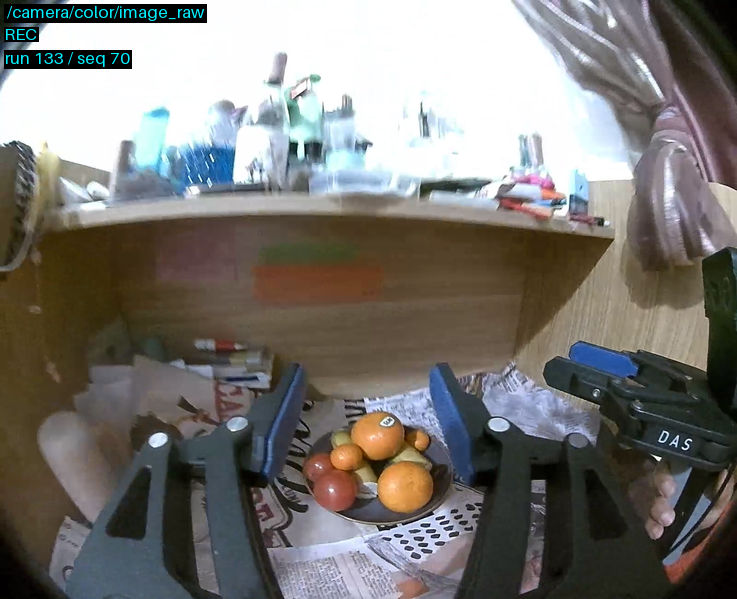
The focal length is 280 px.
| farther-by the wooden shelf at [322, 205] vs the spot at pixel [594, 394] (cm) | 10.3 |
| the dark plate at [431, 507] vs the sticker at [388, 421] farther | sticker |
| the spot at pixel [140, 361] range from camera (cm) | 27.1 |
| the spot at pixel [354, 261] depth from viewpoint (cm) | 44.6 |
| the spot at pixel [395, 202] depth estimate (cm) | 22.2 |
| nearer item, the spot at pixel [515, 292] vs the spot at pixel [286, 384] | spot at pixel [286, 384] |
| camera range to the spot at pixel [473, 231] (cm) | 48.5 |
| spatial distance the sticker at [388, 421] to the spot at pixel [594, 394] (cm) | 25.4 |
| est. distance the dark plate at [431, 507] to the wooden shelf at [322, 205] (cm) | 33.0 |
